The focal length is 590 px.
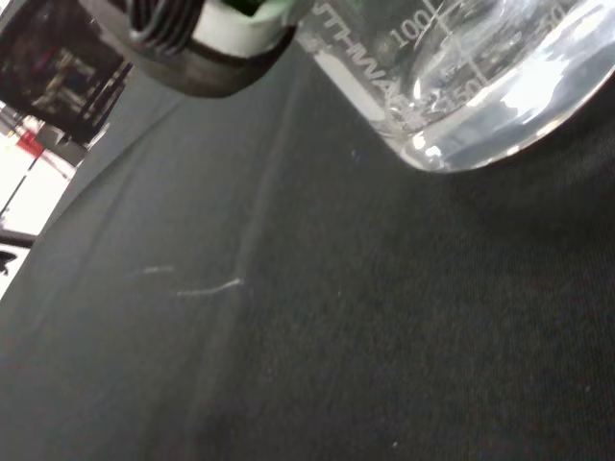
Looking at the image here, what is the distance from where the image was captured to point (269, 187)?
9.89 inches

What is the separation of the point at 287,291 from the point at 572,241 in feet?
0.31

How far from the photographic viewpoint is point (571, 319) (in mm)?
109

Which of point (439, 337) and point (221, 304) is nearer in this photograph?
point (439, 337)

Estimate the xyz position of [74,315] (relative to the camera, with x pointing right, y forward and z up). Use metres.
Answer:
(-0.147, 0.370, -0.053)

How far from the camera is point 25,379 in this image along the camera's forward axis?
37.2 centimetres

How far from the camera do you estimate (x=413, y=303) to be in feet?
0.47

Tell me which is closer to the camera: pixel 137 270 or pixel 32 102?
pixel 137 270

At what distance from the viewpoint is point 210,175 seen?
1.058ft

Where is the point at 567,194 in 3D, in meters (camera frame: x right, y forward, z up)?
(0.055, 0.126, 0.008)

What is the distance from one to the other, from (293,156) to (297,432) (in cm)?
13.2

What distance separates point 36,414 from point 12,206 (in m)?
4.16

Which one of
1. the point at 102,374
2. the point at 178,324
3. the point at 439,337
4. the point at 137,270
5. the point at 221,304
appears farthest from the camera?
the point at 137,270

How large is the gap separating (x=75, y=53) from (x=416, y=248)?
207.5 cm

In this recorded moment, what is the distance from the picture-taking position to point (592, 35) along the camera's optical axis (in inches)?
4.66

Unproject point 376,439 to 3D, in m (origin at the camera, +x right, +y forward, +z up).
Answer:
(0.014, 0.128, -0.045)

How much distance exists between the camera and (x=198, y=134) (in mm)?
392

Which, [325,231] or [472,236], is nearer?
[472,236]

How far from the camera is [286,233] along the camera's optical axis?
0.703 feet

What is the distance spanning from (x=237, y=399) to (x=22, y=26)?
2.07 m

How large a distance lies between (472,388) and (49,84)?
216.0 cm

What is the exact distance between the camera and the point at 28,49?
194.2cm

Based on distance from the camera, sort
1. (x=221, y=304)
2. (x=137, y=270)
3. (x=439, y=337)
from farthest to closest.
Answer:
(x=137, y=270) → (x=221, y=304) → (x=439, y=337)
